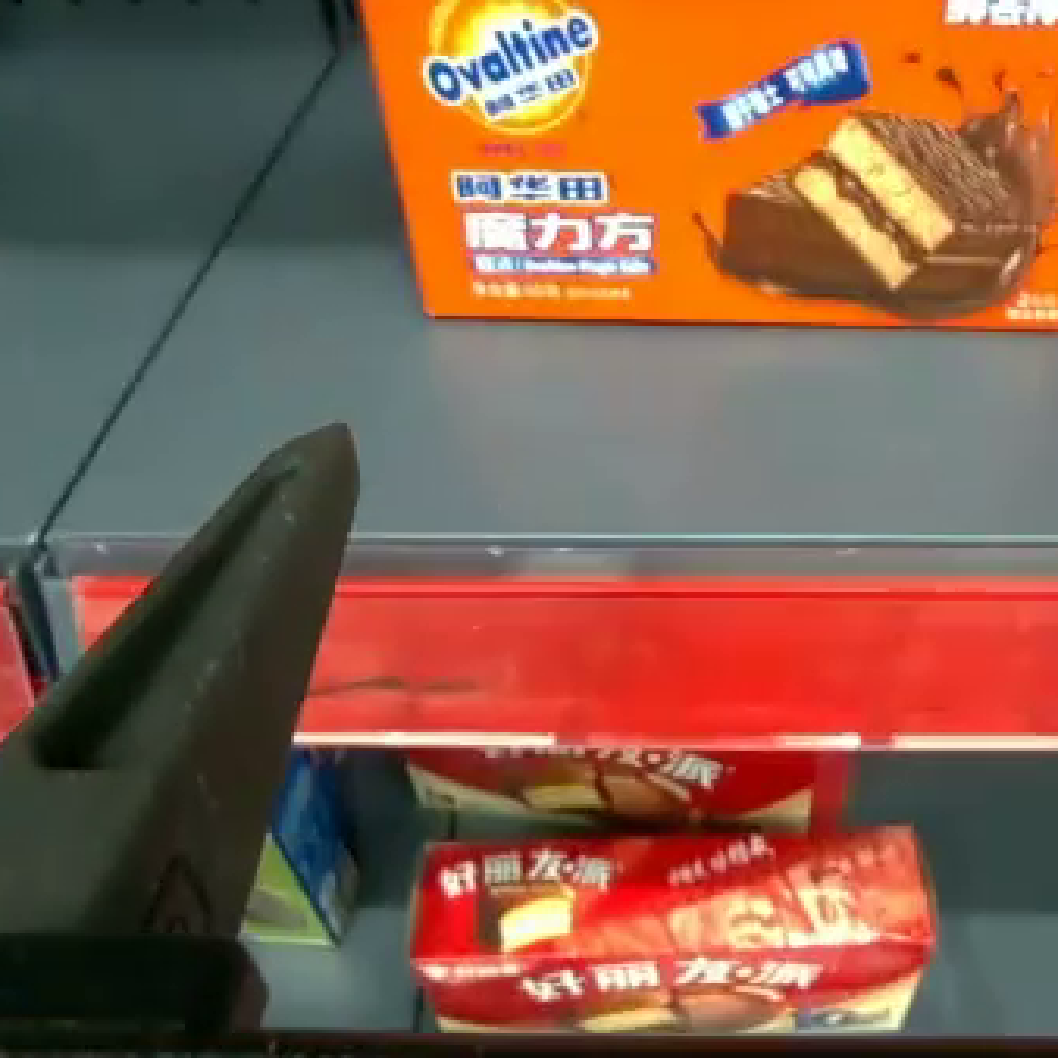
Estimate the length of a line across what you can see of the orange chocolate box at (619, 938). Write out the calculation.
Actual size ≈ 25.8 cm
Opposite edges: (411, 946), (933, 927)
Size in the image = √((933 - 411)² + (946 - 927)²) = 522 px
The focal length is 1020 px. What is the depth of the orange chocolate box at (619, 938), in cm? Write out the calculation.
Depth = focal length × actual size / size in the image = 1020 × 25.8 / 522 = 50.4 cm
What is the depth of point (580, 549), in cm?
23.0
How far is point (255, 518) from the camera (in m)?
0.102
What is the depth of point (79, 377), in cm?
27.8
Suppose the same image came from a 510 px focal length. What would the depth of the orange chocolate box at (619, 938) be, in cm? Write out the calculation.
Depth = focal length × actual size / size in the image = 510 × 25.8 / 522 = 25.2 cm
